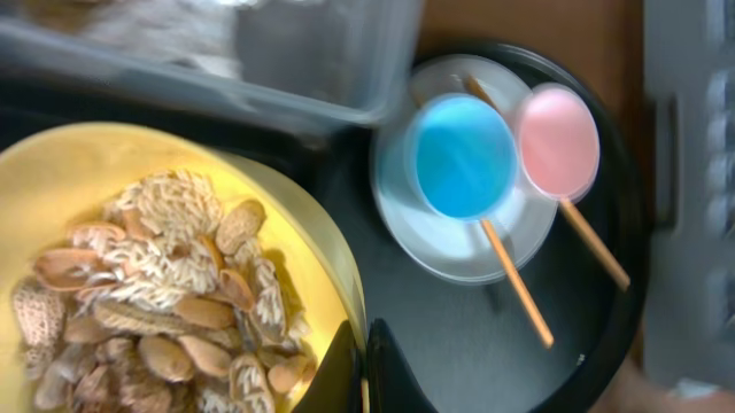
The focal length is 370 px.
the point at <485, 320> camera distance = 338 millimetres
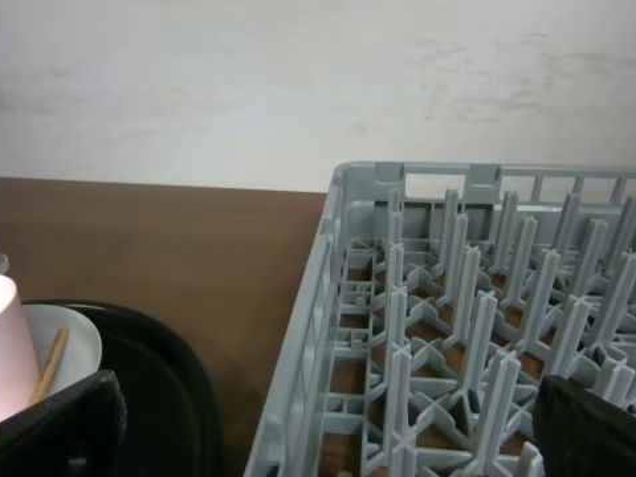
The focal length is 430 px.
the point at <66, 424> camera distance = 76 millimetres
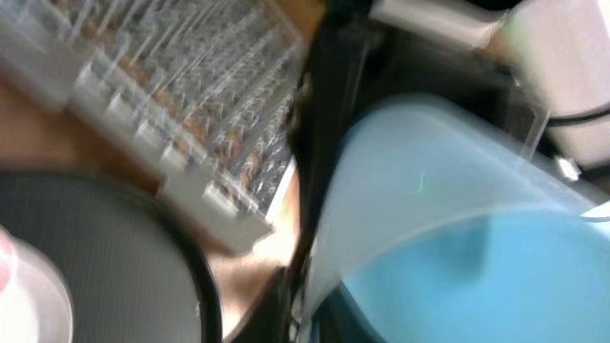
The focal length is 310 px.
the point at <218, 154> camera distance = 513 millimetres
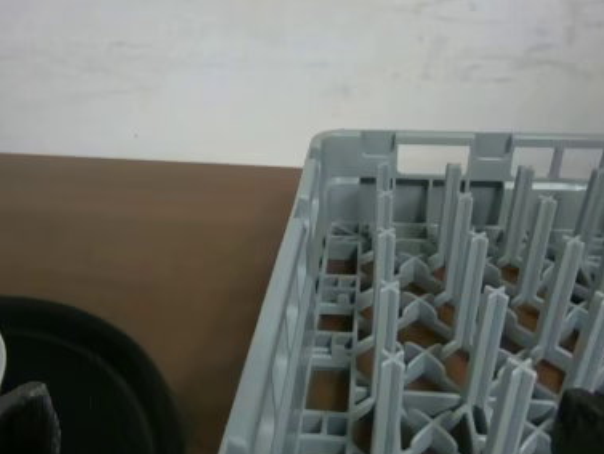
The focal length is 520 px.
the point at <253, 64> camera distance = 597 millimetres
